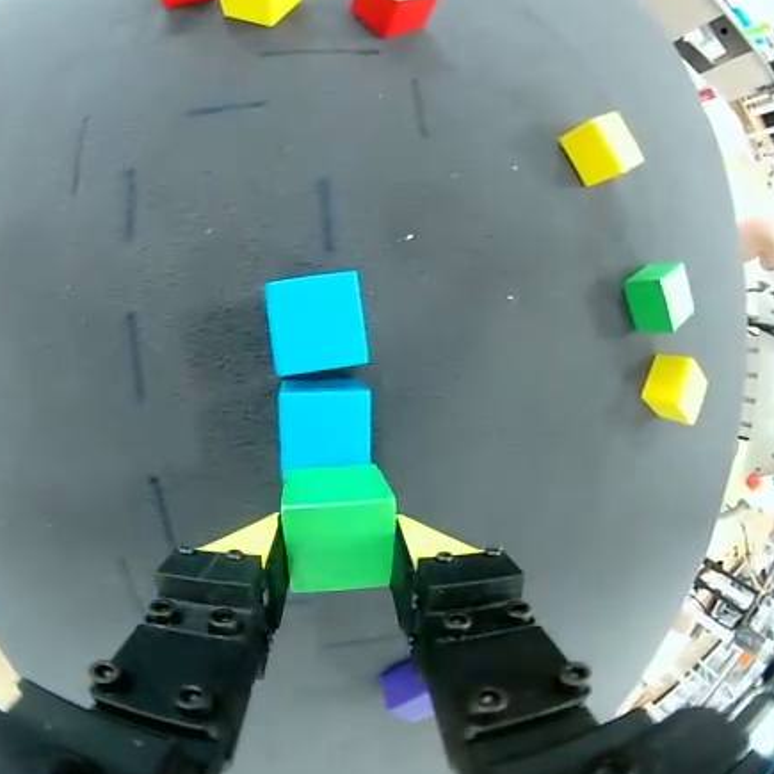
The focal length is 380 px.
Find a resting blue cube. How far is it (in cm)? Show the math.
Position in the image: (315, 317)
Endpoints: (310, 275), (323, 371)
Apparent span = √((323 - 310)² + (371 - 275)²) = 97 px
Real span ≈ 3.0 cm
Depth = focal length × real span / apparent span = 380 × 3.0 / 97 = 11.8 cm
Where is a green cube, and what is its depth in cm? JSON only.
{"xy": [340, 511], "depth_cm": 9.1}
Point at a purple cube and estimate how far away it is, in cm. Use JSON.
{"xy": [403, 689], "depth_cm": 15.6}
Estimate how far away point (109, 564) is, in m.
0.147
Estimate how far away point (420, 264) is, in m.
0.146
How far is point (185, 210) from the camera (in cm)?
13.3
